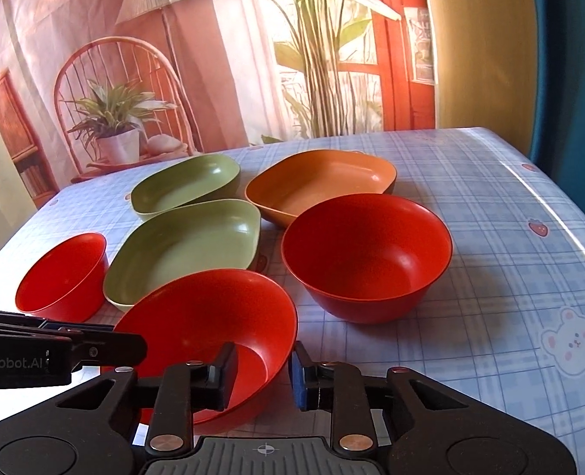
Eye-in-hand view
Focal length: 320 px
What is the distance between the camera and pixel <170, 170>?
Approx. 0.46 m

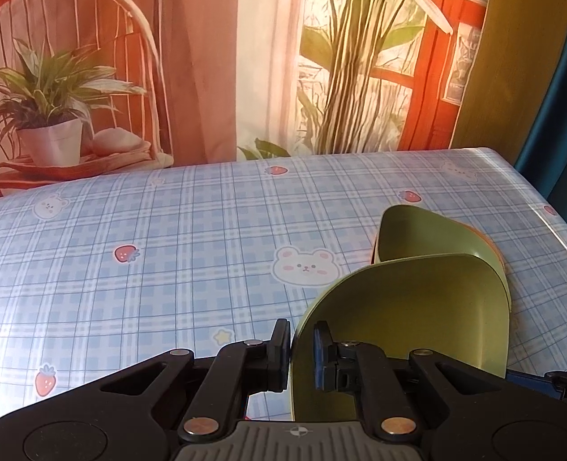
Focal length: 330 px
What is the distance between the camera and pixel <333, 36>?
Approx. 0.43 m

